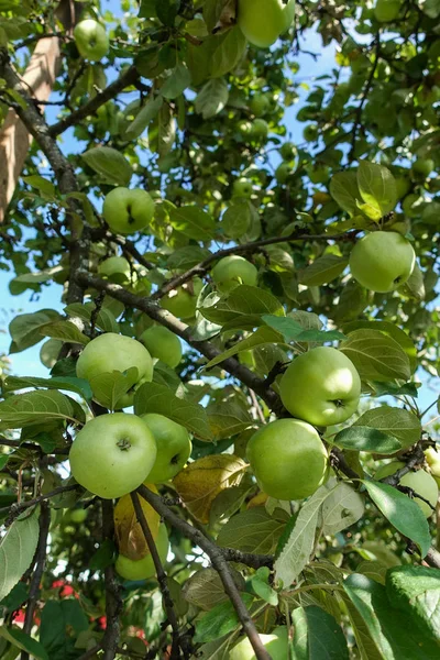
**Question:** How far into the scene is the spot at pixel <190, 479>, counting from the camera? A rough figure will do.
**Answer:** 0.68 metres.

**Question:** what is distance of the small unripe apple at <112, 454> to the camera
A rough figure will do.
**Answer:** 0.51 metres.

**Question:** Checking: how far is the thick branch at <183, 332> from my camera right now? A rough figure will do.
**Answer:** 0.68 metres.

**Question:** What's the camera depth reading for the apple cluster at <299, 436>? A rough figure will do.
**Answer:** 0.54 metres.

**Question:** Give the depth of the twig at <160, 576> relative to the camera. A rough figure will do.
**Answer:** 0.56 metres.

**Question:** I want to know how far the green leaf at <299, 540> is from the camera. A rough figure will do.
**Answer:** 0.50 metres.

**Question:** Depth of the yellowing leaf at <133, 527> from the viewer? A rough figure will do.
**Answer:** 0.68 metres.

